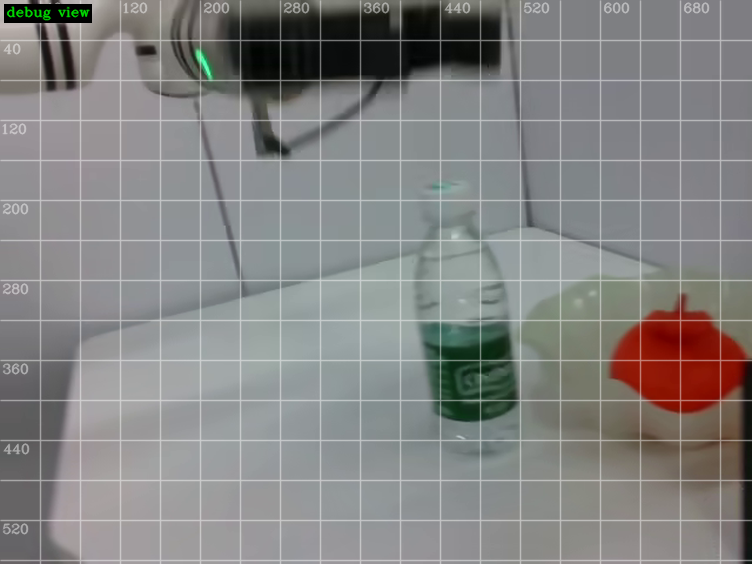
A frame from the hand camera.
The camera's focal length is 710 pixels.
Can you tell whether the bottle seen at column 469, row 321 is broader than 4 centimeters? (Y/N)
Y
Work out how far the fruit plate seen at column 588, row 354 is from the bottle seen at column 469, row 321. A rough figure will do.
Going straight from the fruit plate seen at column 588, row 354 to the bottle seen at column 469, row 321 covers 15 centimeters.
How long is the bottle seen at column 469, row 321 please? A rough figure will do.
End to end, the bottle seen at column 469, row 321 spans about 18 centimeters.
